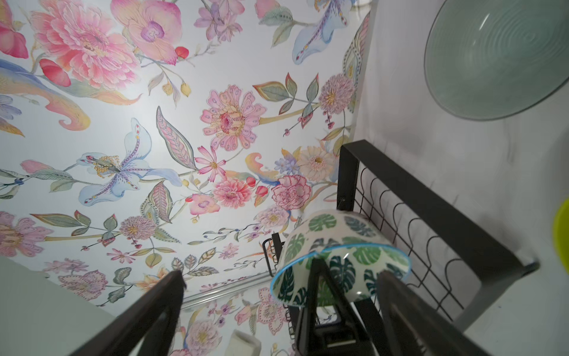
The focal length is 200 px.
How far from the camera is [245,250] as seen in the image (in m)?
0.781

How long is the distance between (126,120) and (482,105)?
21.24 inches

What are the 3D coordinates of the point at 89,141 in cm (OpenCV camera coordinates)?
(-38.2, -5.4, 40.6)

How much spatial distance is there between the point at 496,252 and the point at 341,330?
0.567ft

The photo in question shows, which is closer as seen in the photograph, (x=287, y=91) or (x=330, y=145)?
(x=287, y=91)

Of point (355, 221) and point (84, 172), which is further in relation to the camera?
point (84, 172)

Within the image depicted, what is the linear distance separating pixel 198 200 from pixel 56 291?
1.795 feet

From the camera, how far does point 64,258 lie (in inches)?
22.54

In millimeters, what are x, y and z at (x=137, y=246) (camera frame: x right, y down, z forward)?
(-433, 225, 622)

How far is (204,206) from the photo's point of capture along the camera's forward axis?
23.36 inches

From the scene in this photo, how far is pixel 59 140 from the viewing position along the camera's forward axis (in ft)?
1.283

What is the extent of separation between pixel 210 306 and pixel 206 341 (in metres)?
0.111

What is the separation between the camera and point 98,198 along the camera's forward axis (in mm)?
488

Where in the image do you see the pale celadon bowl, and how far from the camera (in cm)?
[498, 59], 18.6 cm

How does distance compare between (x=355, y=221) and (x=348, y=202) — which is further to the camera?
(x=348, y=202)

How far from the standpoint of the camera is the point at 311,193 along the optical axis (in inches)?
26.55

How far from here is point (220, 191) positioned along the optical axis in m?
0.574

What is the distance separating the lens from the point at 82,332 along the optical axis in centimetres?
68.5
